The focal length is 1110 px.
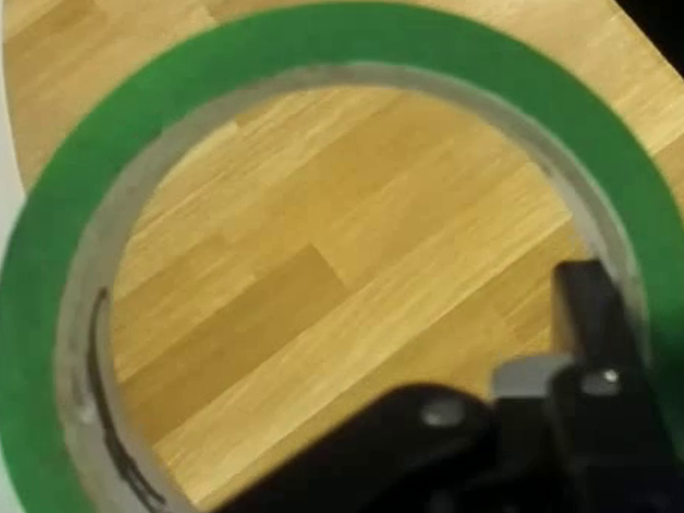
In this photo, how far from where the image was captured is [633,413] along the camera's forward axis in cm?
11.9

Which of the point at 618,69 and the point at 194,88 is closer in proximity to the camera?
the point at 194,88

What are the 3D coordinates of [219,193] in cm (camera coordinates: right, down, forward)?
(-4.7, -2.5, 44.1)

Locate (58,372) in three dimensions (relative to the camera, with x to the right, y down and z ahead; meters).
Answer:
(-0.037, 0.015, 0.153)

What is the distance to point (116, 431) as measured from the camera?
167 mm

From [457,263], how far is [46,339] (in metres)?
0.28

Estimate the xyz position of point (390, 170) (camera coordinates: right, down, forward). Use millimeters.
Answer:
(19, -34, 434)

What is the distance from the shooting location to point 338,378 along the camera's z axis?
0.42 metres

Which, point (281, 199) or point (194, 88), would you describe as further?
point (281, 199)

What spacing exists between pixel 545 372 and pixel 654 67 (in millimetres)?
321

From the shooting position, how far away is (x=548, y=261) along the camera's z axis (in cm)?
41.8

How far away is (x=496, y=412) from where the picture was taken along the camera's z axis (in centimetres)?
12.8

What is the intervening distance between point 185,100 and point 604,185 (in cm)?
5.7

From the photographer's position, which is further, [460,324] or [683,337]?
[460,324]

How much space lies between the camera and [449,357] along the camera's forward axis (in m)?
0.42

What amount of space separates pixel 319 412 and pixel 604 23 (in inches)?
7.49

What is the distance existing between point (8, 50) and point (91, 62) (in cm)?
3.6

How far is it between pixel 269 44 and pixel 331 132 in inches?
11.51

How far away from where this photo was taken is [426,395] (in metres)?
0.12

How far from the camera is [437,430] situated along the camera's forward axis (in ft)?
0.38

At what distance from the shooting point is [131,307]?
437 mm
